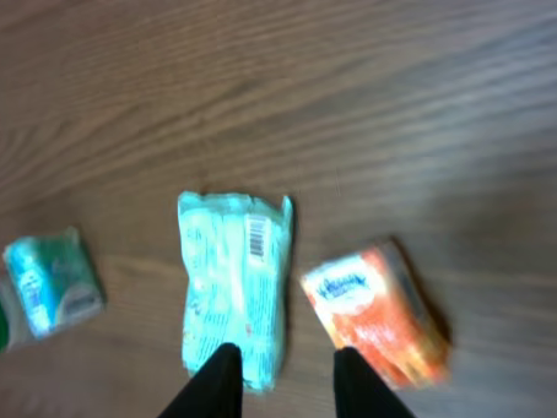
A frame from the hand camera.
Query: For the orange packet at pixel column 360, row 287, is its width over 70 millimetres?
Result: No.
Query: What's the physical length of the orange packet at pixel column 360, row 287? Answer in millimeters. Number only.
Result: 76
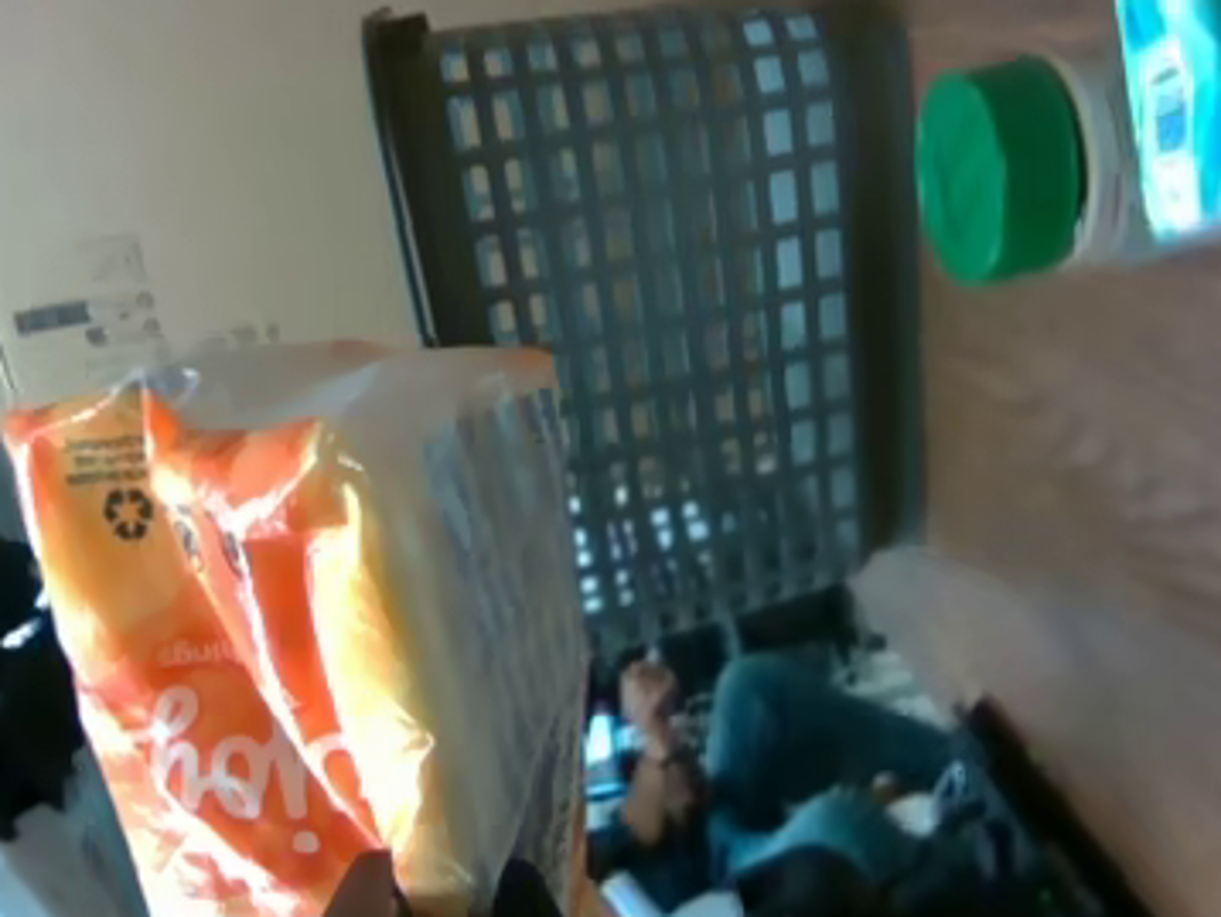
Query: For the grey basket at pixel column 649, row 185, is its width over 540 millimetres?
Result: No.
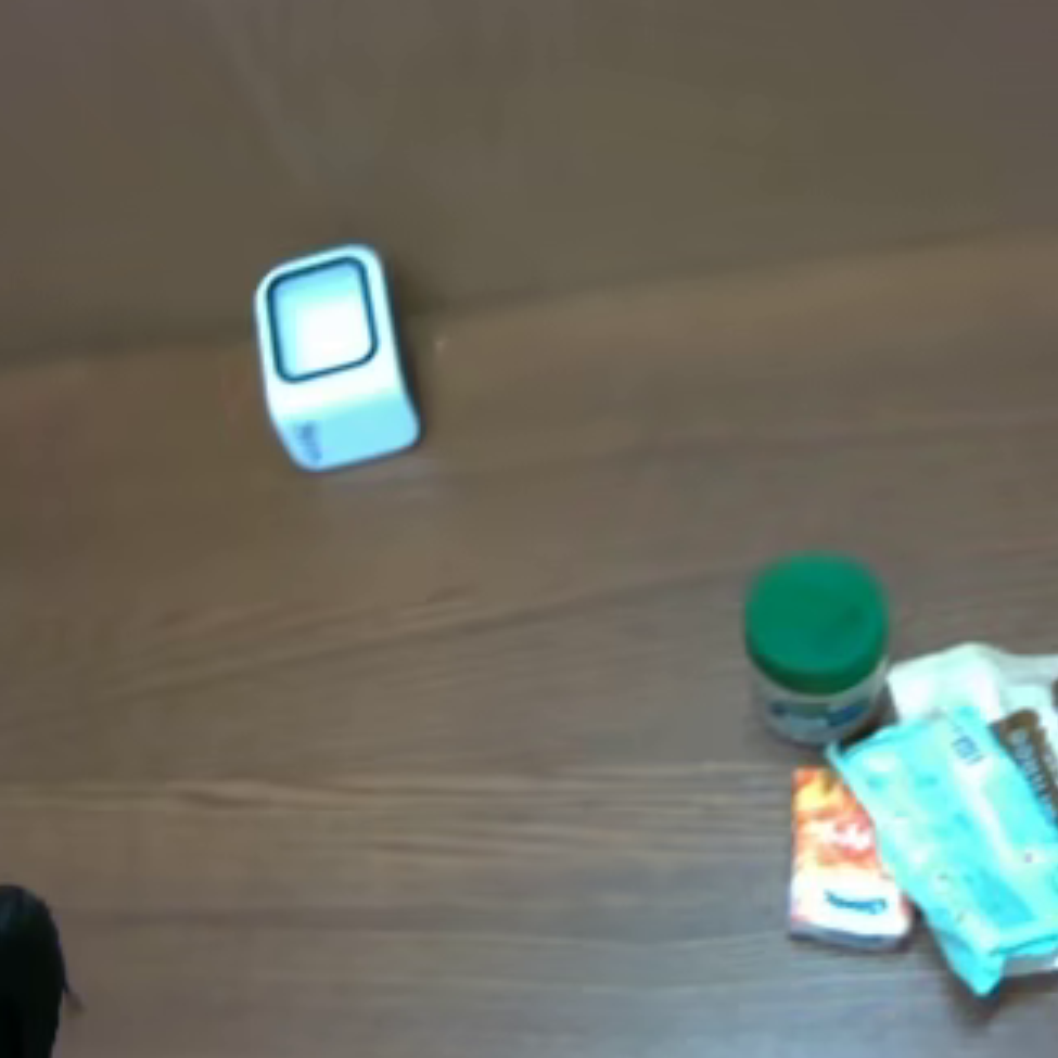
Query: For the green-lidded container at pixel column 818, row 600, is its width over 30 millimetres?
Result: Yes.
